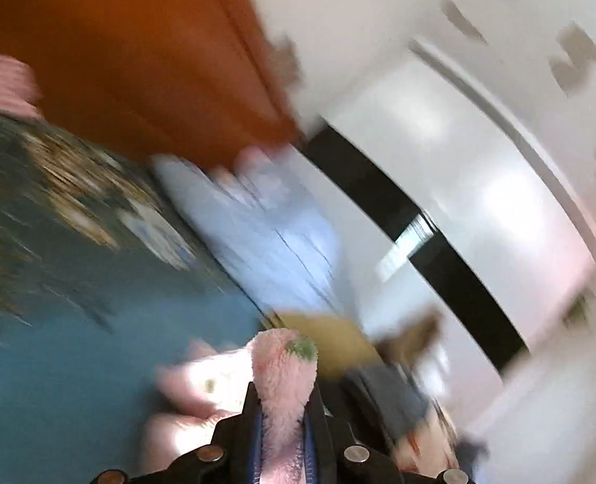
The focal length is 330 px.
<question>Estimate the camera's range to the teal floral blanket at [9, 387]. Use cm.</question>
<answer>The teal floral blanket at [9, 387] appears at a camera distance of 12 centimeters.</answer>
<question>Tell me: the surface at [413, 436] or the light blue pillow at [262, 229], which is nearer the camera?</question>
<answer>Measured from the camera, the closer of the surface at [413, 436] and the light blue pillow at [262, 229] is the surface at [413, 436].</answer>
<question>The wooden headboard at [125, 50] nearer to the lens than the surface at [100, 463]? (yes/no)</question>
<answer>No</answer>
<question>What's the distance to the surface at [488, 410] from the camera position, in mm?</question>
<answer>The surface at [488, 410] lies at roughly 2196 millimeters from the camera.</answer>
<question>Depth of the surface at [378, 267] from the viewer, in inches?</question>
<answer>From where the picture was taken, the surface at [378, 267] is about 76 inches away.</answer>
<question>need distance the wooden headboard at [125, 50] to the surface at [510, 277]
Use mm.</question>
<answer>The actual distance between the wooden headboard at [125, 50] and the surface at [510, 277] is close to 2262 millimeters.</answer>
